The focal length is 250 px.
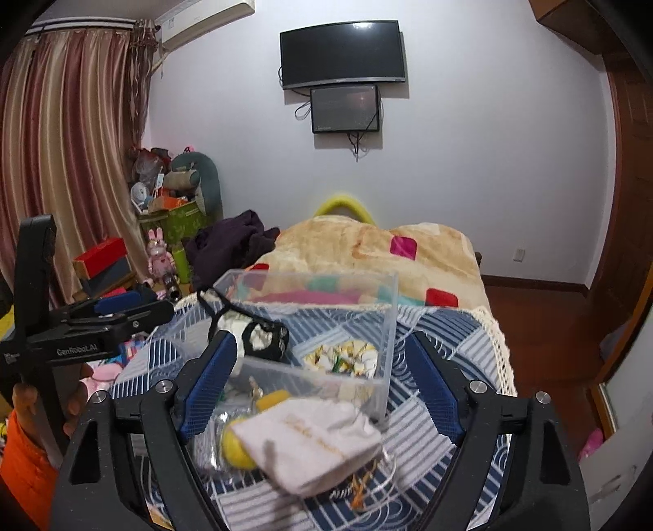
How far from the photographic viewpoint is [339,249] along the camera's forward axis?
78.3 centimetres

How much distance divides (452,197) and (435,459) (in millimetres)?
1534

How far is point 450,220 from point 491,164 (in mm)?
469

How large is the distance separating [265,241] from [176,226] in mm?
981

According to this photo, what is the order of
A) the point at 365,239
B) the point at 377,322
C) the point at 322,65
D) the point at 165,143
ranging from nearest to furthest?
1. the point at 377,322
2. the point at 365,239
3. the point at 322,65
4. the point at 165,143

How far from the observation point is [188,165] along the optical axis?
5.148ft

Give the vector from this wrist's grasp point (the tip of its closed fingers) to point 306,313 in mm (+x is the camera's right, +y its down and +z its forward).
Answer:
(-20, 27, 253)

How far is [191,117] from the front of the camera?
59.47 inches

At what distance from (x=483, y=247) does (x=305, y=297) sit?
1565 mm

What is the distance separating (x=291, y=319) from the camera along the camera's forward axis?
37.2 cm

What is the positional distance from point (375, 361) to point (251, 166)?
167.0 cm

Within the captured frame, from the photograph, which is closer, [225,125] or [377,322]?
[377,322]

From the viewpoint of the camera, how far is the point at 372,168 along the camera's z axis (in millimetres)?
1424

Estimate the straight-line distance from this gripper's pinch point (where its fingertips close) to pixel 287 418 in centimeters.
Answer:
8.8

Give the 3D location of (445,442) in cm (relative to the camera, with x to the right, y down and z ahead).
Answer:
(11.5, 15.5, 16.9)

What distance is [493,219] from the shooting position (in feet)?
4.364

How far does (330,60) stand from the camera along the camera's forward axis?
1.086 m

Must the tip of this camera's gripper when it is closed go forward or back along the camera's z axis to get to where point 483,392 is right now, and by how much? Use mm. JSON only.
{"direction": "back", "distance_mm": 64}

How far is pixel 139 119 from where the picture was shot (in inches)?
57.11

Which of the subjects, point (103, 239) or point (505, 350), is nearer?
point (505, 350)

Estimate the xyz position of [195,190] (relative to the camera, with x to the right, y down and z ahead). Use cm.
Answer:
(-88.9, -58.5, 160.3)

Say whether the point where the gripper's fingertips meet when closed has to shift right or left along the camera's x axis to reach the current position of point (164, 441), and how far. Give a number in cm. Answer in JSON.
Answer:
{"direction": "left", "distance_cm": 4.3}

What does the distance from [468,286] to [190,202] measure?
65.97 inches

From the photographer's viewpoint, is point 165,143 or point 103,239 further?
point 165,143

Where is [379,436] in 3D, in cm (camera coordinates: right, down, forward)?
(4.8, 13.1, 16.5)

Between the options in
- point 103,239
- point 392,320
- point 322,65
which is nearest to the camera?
point 392,320

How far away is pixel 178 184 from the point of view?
1564 mm
